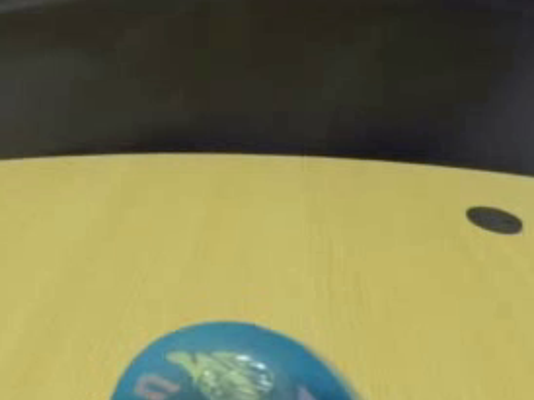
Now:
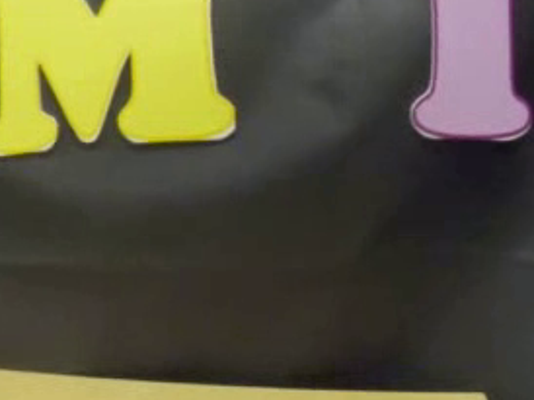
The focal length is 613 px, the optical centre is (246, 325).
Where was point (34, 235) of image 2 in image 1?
out of view
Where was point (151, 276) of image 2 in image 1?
[148, 16]
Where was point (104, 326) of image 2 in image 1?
[81, 90]
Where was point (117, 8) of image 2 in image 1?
out of view
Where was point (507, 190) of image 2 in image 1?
out of view
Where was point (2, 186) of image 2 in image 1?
out of view
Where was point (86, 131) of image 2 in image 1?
out of view
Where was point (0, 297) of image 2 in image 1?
out of view
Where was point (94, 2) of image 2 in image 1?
out of view
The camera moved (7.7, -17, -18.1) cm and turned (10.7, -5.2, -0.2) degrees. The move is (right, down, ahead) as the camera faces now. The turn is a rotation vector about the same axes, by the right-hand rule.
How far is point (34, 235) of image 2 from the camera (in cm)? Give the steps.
In image 1: out of view, so can't triangulate
Estimated depth ≈ 77.5 cm
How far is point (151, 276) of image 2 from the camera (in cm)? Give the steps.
In image 1: (148, 16)
Lens distortion: too large to triangulate
Estimated depth ≈ 77.4 cm
